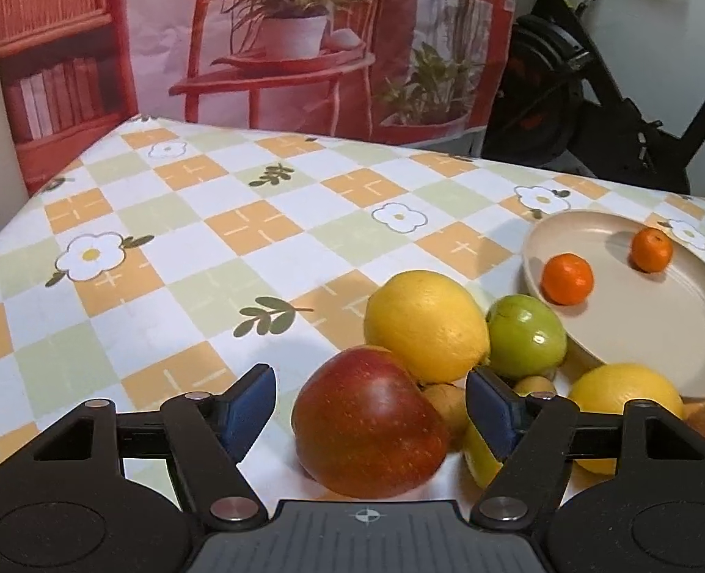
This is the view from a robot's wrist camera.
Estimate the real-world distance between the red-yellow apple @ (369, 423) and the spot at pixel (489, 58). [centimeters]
125.4 centimeters
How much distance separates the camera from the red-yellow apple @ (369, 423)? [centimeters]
16.0 centimeters
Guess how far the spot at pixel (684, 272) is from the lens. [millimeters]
317 millimeters
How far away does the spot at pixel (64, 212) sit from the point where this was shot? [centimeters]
33.0 centimeters
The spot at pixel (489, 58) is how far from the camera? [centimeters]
113.7 centimeters
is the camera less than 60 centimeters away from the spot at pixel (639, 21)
no
